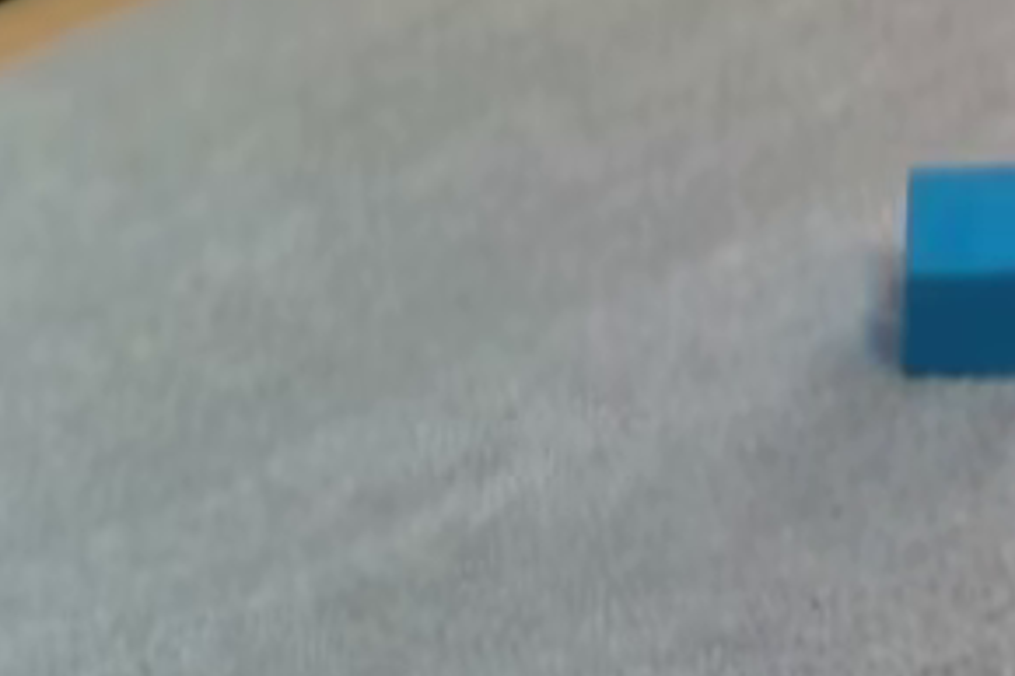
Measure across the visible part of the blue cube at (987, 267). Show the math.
Physical span ~ 5.3 cm
Edges: (987, 169), (987, 373)
Span in pixels = 373 - 169 = 204 px
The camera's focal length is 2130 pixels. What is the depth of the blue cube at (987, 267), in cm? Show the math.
Distance from the camera = focal length * physical span / span in pixels = 2130 * 5.3 / 204 = 55.3 cm
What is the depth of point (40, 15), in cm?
81.0
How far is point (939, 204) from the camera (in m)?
0.560
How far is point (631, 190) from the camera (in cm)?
65.7
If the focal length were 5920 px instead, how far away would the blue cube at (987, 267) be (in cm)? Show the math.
Distance from the camera = focal length * physical span / span in pixels = 5920 * 5.3 / 204 = 153.8 cm
